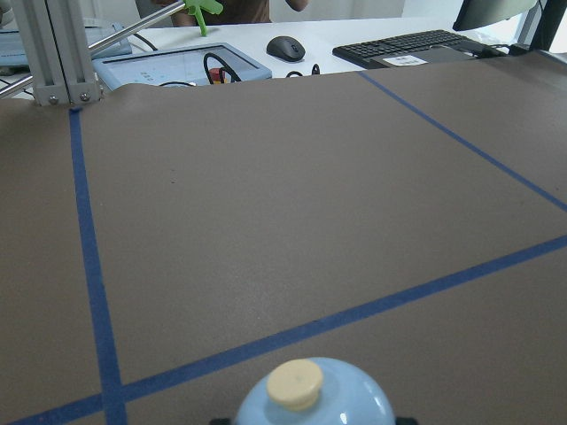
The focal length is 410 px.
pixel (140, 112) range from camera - 0.463 meters
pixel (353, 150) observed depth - 0.421 meters
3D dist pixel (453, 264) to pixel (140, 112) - 0.361 meters
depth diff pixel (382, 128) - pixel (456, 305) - 0.195 meters
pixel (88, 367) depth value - 0.222 meters
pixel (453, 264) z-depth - 0.299 meters
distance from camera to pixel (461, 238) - 0.322 meters
